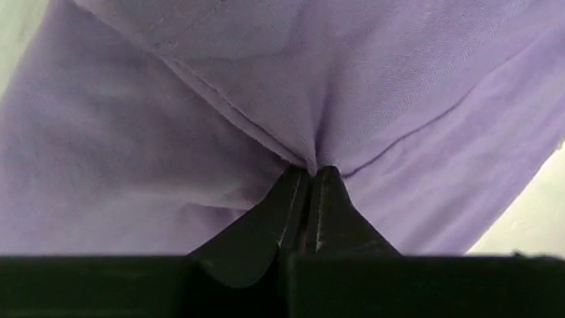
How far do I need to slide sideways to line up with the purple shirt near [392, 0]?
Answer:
right: 2.2cm
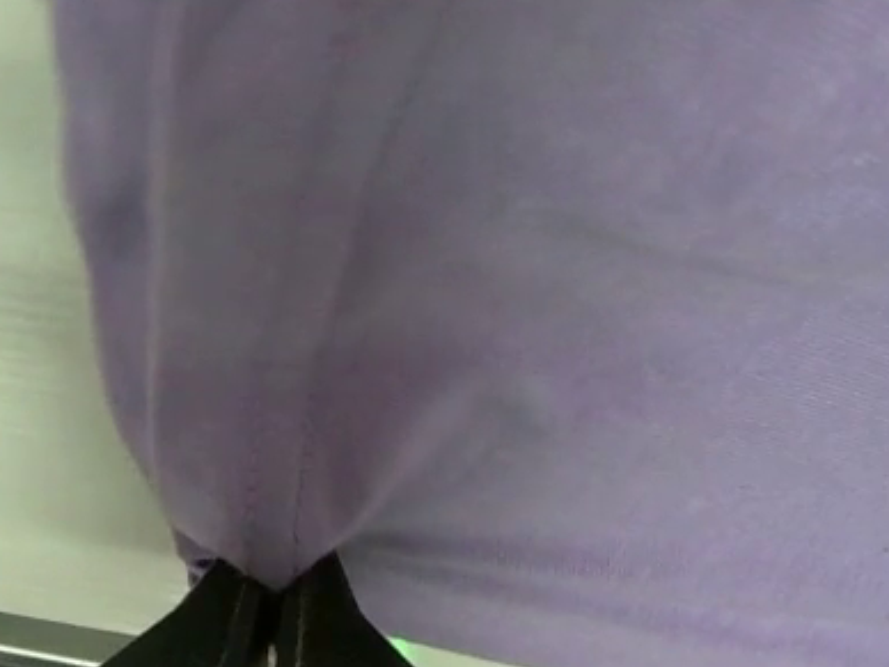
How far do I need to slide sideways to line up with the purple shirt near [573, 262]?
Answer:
right: 3.3cm
